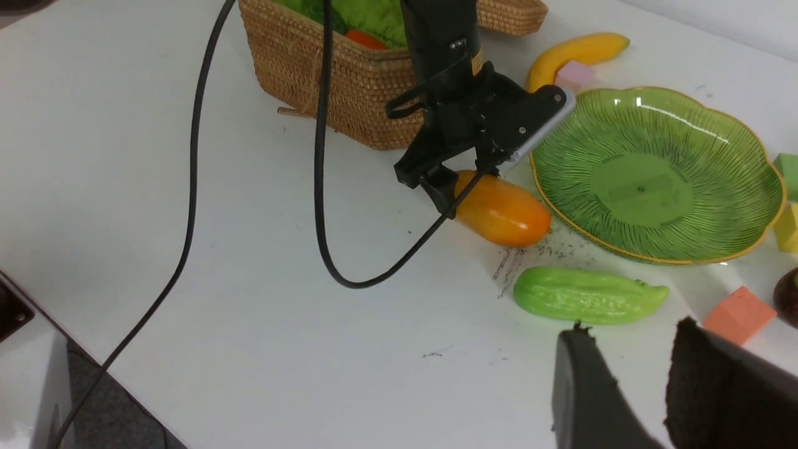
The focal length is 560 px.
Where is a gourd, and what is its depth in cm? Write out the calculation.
Location: (586, 294)
Edge pixels: (513, 286), (659, 307)
Size in pixels = sqrt((659 - 513)^2 + (307 - 286)^2) = 148 px
Real size: about 12.4 cm
Depth = focal length * real size / size in pixels = 560 * 12.4 / 148 = 46.9 cm
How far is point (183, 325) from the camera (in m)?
0.527
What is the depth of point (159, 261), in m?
0.572
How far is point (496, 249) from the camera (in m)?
0.571
